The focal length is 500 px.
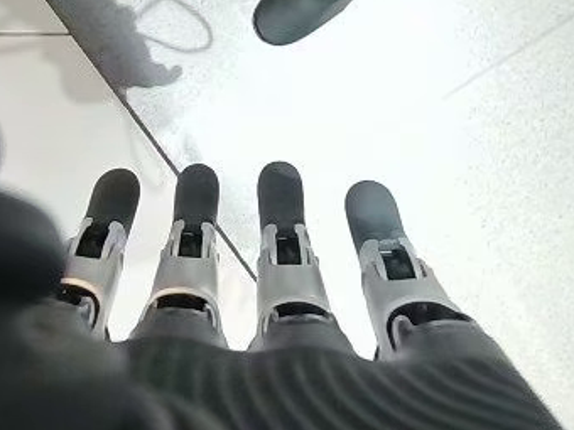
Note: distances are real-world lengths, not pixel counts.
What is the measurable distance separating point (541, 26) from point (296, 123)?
10.50 inches

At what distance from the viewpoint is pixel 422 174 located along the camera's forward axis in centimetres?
62.3

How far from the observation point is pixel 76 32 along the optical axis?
528 millimetres

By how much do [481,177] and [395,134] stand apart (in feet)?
0.37

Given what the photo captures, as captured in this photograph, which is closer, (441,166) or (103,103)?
(103,103)

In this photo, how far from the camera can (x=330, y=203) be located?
62.7 cm

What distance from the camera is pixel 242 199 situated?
615 millimetres

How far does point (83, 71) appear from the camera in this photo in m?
0.43

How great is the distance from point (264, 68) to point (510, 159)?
297 mm

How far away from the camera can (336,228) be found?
2.096 feet

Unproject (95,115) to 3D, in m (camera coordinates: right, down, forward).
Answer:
(-0.161, -0.084, 0.401)

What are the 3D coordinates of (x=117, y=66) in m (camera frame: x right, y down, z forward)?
(-0.192, -0.170, 0.545)

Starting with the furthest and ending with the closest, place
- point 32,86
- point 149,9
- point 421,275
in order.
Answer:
point 149,9, point 32,86, point 421,275

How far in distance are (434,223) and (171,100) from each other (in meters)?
0.35

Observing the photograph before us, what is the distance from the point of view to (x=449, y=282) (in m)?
0.67

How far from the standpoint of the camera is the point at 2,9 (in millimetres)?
346

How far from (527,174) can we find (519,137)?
0.150 ft

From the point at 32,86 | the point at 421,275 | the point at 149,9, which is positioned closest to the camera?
the point at 421,275

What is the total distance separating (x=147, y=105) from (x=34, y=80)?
0.23 m

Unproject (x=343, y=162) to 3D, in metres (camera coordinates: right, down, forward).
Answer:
(0.064, -0.062, 0.611)

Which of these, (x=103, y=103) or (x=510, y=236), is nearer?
(x=103, y=103)

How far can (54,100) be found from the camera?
1.137 ft
